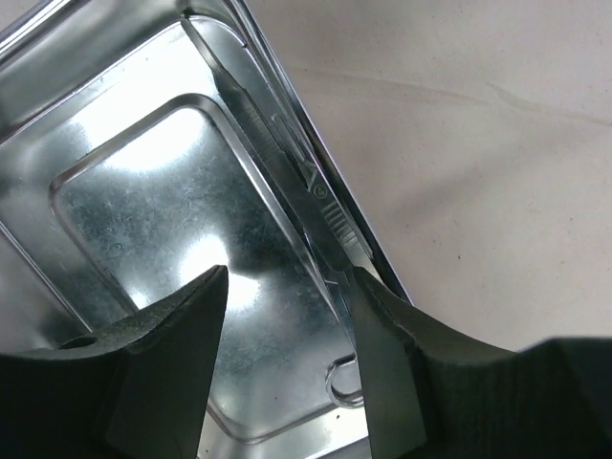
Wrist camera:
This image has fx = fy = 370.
Prompt: If I drew a straight line from the surface at (417, 251) to the surface at (202, 340), how long would it be?
1. 0.234 meters
2. 0.107 meters
Response: 2

Prompt: Which is the more distant of the surface at (168, 325) and the surface at (589, 222)?
1. the surface at (589, 222)
2. the surface at (168, 325)
Response: 1

Prompt: How much farther than the surface at (202, 340) is the surface at (322, 421) from the camera?
1. 0.089 meters
2. 0.505 meters
3. 0.283 meters
4. 0.159 meters
Response: 1

Prompt: Tell me if the surface at (403, 41) is nearer to the camera than 0.3 meters.
1. No
2. Yes
Response: 2

Prompt: Distance of the surface at (417, 251) from the lens?
1. 0.299 meters
2. 0.175 meters
Response: 2

Prompt: The surface at (589, 222) is how far from the surface at (168, 325)?
1. 0.738 meters
2. 0.184 meters
3. 0.369 meters
Response: 2

Prompt: How far is the surface at (197, 224) to the surface at (322, 421)?
1. 0.347 meters
2. 0.078 meters
3. 0.128 meters
4. 0.211 meters
Response: 3

